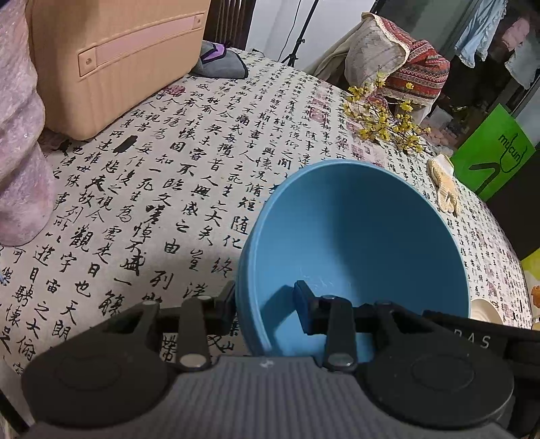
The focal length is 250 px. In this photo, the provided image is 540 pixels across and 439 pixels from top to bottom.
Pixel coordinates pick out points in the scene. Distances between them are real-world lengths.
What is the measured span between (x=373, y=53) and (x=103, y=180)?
1.060m

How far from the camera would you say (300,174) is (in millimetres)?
133

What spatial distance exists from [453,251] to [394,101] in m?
1.213

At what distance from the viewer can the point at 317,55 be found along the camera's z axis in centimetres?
146.7

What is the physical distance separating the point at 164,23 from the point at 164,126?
16.7 cm

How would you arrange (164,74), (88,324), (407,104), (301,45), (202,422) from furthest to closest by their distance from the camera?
(301,45)
(407,104)
(164,74)
(88,324)
(202,422)

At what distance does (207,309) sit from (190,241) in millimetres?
166

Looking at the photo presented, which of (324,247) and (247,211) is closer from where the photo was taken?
(324,247)

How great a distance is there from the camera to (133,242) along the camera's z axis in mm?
236

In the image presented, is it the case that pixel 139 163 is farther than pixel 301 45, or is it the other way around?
pixel 301 45

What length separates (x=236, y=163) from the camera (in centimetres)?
33.8

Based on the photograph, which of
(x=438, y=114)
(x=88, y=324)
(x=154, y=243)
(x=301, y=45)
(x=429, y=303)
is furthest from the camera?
(x=438, y=114)

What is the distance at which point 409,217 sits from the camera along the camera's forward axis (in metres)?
0.163

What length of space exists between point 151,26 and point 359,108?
0.519 metres

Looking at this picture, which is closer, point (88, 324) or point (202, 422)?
point (202, 422)

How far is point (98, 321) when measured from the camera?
0.183m

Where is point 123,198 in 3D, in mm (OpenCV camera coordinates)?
(-165, -30, 254)

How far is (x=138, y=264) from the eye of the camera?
0.226 meters

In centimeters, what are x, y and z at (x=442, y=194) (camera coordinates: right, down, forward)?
(41.1, -7.2, 49.0)

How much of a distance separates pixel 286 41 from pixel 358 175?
1.822 metres

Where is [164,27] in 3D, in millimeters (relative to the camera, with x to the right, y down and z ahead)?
(-154, -292, 264)

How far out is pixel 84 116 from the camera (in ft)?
0.757

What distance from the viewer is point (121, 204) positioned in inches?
9.82
